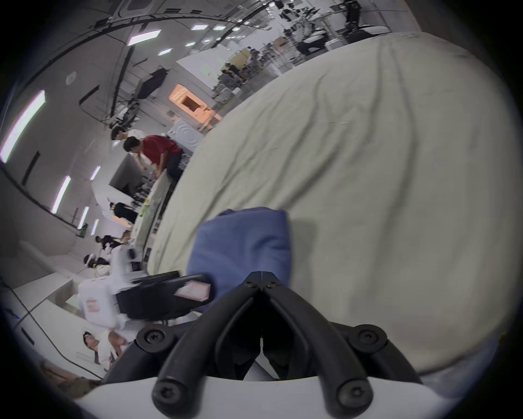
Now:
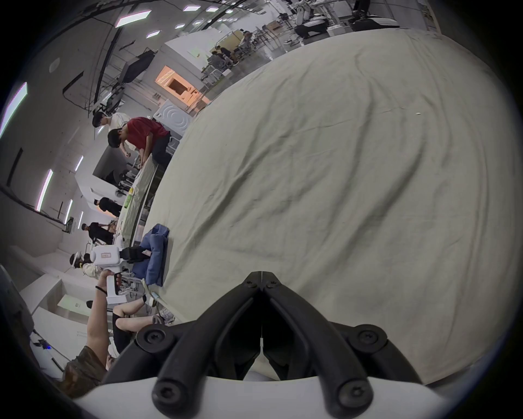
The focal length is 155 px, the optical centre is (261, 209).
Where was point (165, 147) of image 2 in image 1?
[178, 164]
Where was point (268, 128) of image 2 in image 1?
[243, 152]
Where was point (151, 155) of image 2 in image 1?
[166, 170]
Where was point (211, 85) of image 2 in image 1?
[222, 103]
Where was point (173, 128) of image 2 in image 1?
[186, 146]
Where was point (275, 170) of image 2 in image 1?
[239, 184]
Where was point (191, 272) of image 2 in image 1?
[185, 257]
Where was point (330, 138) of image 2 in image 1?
[273, 158]
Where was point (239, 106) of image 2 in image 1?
[231, 132]
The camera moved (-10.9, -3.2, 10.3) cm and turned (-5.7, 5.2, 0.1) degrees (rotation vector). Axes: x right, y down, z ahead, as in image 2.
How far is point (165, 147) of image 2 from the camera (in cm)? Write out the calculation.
Match in image 1: (178, 164)
Lens distortion: too large to triangulate
Depth by eye ≈ 152.6 cm
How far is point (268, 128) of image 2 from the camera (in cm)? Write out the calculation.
Match in image 1: (243, 152)
Lens distortion: too large to triangulate
Depth by eye ≈ 31.2 cm
